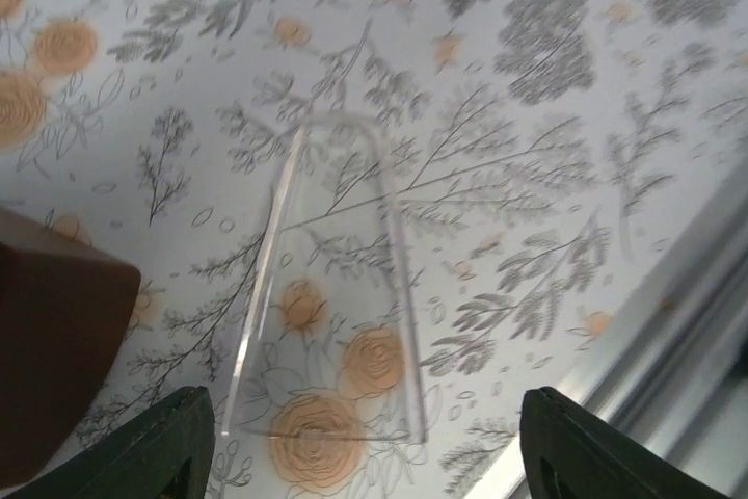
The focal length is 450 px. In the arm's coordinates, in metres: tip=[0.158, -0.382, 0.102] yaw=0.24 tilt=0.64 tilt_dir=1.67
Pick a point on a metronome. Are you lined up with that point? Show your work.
Metronome: at (26, 296)
Where the gripper would land if lowered straight down: (345, 375)
Offset right in the image ≈ -0.097 m
Offset up in the image ≈ 0.027 m
Image right, in the arm's axes = (cos(yaw), sin(yaw)) = (cos(0.24), sin(0.24)) = (0.971, 0.238)
Image up, in the arm's axes = (-sin(yaw), cos(yaw)) = (-0.238, 0.971)
Move = offset right · image right + offset up · image up = -0.097 · (0.971, 0.238) + 0.027 · (-0.238, 0.971) = (-0.101, 0.003) m
Goal = tip + move = (0.158, -0.382) + (-0.101, 0.003) = (0.057, -0.379) m
Distance to move = √((-0.101)² + 0.003²) = 0.101 m
Lined up (within 0.02 m)? 0.101 ≥ 0.02, so no
